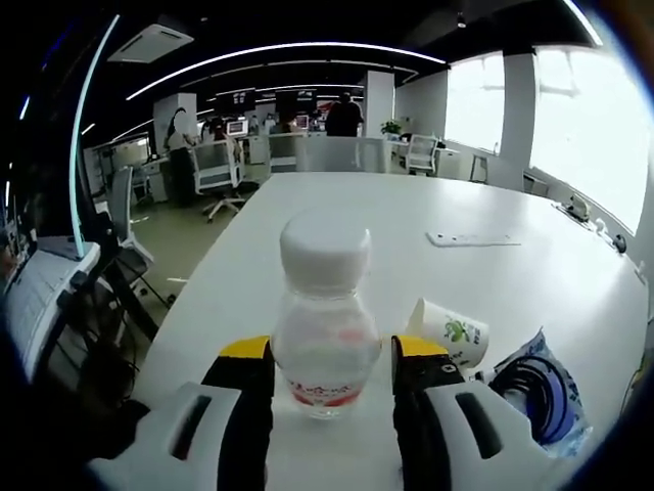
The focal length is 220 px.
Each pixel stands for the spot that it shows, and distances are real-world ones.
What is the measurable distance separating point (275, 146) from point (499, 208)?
2245mm

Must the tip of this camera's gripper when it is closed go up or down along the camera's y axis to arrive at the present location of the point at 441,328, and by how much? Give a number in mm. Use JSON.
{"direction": "down", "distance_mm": 26}

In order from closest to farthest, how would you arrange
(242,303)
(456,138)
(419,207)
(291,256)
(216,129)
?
1. (291,256)
2. (242,303)
3. (419,207)
4. (216,129)
5. (456,138)

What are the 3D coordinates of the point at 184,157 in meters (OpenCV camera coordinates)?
(-1.995, -1.156, 2.200)

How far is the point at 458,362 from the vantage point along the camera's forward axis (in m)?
0.159

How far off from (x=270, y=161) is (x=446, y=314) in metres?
2.455

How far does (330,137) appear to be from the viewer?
3.033ft

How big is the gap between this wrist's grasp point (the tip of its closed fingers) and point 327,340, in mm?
52

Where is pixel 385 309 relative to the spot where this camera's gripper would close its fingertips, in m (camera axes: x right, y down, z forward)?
(0.069, 0.034, 0.139)

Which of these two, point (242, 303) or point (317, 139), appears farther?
point (317, 139)

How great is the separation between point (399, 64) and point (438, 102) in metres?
1.497

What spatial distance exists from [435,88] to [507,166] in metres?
4.025

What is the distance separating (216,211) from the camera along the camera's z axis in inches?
89.32

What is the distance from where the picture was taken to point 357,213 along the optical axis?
0.523 meters

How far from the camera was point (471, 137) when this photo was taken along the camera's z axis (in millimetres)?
2918

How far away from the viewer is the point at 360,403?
0.159 m

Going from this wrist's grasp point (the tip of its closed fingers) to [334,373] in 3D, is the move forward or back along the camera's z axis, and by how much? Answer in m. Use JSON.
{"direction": "back", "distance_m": 0.042}

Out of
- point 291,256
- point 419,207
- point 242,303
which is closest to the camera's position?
point 291,256

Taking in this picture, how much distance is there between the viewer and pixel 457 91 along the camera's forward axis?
297.1cm

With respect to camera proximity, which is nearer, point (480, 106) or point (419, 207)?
point (419, 207)

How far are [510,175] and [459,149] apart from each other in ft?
8.638

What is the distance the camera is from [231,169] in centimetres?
206.3

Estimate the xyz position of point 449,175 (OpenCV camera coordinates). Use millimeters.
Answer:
(1847, -1097, 2997)

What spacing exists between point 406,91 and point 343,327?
7.048 m

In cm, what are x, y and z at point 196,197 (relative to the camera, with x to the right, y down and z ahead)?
(-210.0, -70.1, 277.0)

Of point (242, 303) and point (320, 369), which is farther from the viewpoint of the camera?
point (242, 303)

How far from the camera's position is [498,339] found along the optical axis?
20.1cm
